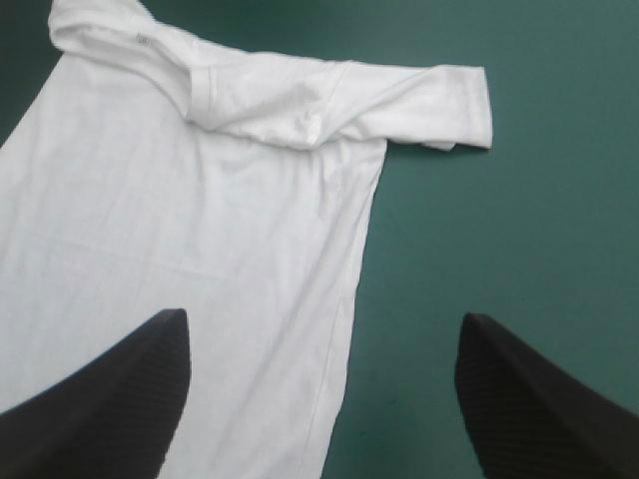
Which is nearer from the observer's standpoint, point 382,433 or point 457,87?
point 382,433

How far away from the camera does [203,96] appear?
0.468m

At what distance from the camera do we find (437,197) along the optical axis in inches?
17.05

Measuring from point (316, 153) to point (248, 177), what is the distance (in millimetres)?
67

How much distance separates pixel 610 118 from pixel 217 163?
359 millimetres

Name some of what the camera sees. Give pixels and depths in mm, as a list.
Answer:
- white T-shirt (200, 230): 440 mm
- sleeve (438, 100): 471 mm

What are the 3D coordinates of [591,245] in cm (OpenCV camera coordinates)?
(22.1, 2.4, 40.4)

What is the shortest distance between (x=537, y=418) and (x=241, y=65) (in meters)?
0.455

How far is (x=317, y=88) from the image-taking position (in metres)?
0.472

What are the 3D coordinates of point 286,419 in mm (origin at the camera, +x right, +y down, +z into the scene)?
(-25, 153, 372)

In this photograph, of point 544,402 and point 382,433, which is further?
point 382,433

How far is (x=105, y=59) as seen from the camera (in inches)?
20.59

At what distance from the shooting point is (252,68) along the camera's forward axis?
48.4 centimetres

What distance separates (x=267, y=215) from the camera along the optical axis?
438 mm

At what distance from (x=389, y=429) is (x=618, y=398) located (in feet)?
0.548

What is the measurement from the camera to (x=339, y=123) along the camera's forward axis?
1.523 feet

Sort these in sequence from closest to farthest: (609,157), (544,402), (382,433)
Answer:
(544,402) < (382,433) < (609,157)

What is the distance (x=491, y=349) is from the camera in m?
0.101
